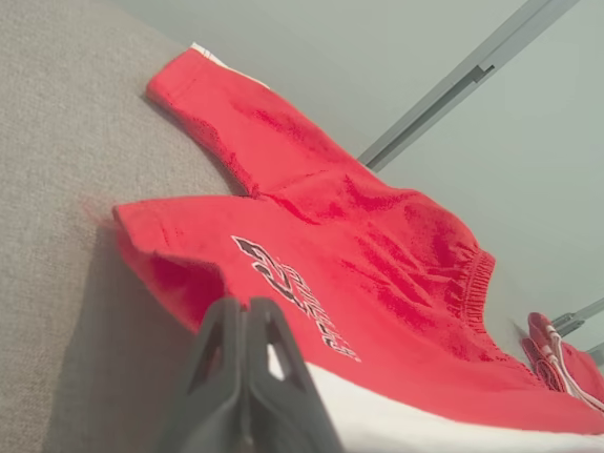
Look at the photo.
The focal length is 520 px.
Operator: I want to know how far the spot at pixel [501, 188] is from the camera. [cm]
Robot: It's roughly 105 cm from the lens.
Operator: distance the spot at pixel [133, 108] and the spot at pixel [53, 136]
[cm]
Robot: Somewhere around 7 cm.
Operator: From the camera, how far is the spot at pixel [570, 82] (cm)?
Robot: That's 90 cm.
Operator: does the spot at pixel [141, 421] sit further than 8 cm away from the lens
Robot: Yep
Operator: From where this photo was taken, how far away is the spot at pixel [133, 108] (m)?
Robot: 0.29 m or so.
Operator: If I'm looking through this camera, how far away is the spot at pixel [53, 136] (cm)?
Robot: The camera is 23 cm from the spot at pixel [53, 136].
